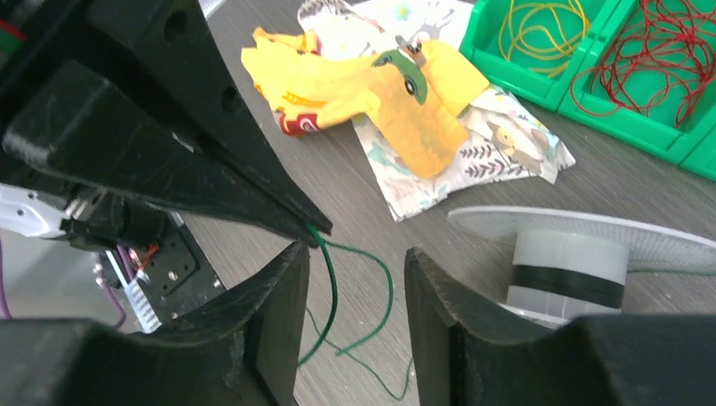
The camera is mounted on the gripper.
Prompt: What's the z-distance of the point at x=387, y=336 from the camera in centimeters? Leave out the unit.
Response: 44.5

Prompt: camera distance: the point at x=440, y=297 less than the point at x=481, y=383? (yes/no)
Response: no

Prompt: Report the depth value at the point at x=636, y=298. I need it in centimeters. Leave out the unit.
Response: 38.2

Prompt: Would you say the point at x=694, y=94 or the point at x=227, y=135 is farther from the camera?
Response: point at x=694, y=94

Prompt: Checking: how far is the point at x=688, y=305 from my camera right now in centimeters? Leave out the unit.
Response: 36.9

